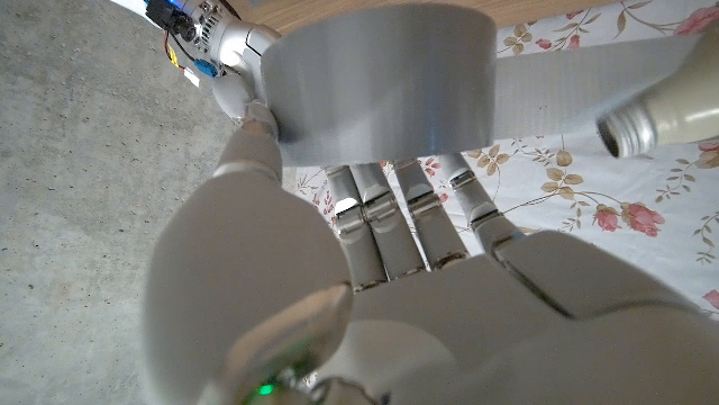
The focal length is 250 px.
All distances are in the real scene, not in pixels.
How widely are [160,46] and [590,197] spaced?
98.5 cm

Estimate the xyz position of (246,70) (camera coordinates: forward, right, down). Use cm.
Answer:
(31.5, -13.5, -16.0)

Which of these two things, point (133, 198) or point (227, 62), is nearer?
point (227, 62)

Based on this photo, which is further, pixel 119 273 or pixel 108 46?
pixel 119 273

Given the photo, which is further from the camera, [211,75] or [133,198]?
[133,198]

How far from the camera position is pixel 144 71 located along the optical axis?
658 mm

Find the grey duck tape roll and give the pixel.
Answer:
(382,73)

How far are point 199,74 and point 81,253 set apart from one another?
65.0cm

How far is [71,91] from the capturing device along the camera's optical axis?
57.7 centimetres

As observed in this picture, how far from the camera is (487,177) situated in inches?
17.72

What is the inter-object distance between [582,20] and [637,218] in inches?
11.16

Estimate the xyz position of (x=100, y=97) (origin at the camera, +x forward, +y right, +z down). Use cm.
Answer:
(61.0, -61.9, -25.0)

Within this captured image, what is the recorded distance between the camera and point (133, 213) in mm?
698

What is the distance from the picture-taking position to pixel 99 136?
0.62 meters

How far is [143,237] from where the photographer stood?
2.382 feet

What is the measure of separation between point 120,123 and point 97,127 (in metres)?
0.05

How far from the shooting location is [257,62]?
1.004 feet

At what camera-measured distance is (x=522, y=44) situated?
17.16 inches
